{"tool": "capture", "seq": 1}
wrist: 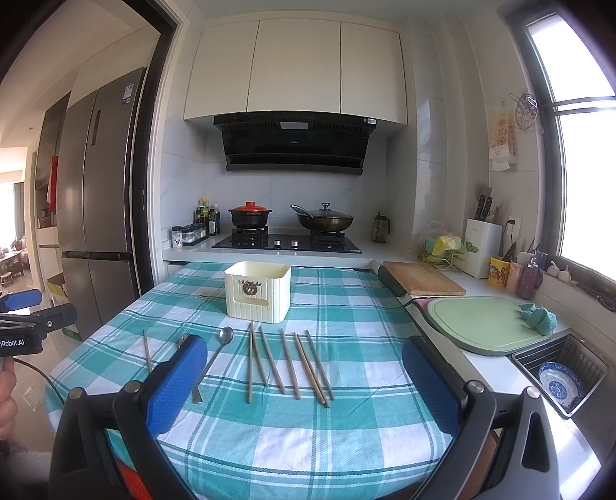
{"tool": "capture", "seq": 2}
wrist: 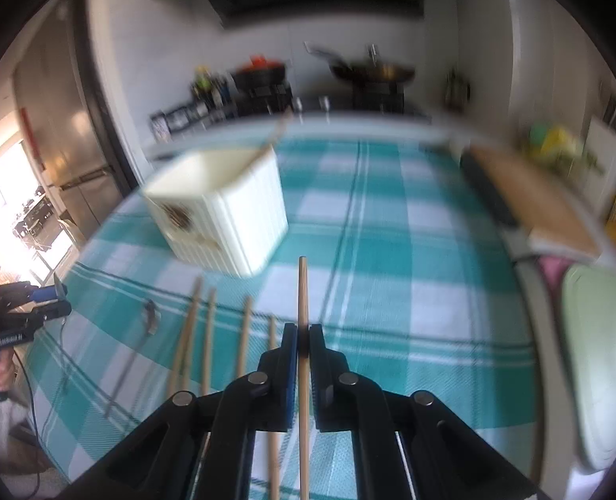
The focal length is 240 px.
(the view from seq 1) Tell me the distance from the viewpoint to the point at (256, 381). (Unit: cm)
about 39.2 cm
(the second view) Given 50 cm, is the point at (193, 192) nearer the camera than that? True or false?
true
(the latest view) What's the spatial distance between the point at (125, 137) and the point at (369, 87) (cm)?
about 86.7 cm
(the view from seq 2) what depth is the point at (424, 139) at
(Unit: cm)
about 55.5 cm
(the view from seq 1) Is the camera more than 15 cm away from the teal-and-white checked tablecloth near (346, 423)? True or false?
true
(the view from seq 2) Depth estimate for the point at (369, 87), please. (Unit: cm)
about 66.9 cm
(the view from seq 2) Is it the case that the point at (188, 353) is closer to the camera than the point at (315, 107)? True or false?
true
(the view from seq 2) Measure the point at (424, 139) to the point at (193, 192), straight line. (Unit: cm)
about 57.3 cm
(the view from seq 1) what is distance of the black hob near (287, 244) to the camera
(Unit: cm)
about 125.3 cm
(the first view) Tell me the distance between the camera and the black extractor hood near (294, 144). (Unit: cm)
about 128.6 cm
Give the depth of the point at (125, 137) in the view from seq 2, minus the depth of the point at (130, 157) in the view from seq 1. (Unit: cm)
-22.1 cm
